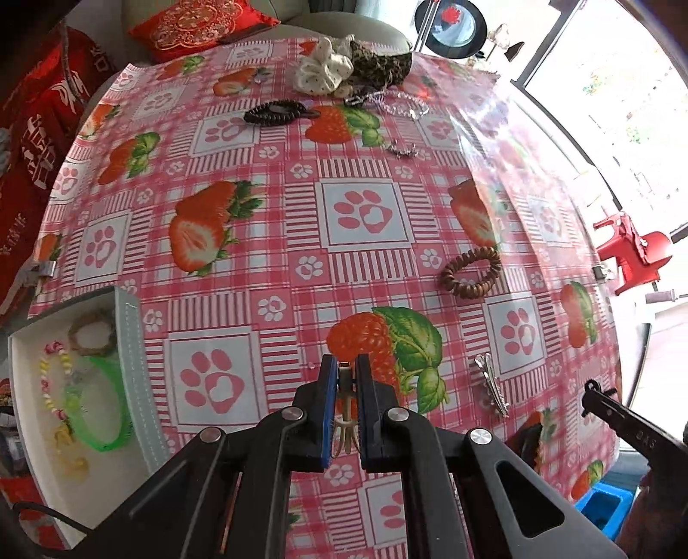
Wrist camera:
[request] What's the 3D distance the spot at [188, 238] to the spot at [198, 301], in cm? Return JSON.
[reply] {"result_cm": 5.6}
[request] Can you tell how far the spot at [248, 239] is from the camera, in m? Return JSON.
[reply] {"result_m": 0.192}
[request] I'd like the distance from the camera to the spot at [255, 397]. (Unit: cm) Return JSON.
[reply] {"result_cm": 16.1}
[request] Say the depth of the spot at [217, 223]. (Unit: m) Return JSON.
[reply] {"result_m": 0.192}
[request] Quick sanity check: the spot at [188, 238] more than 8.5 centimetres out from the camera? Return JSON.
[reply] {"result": true}
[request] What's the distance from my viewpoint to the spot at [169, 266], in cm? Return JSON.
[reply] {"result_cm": 17.7}
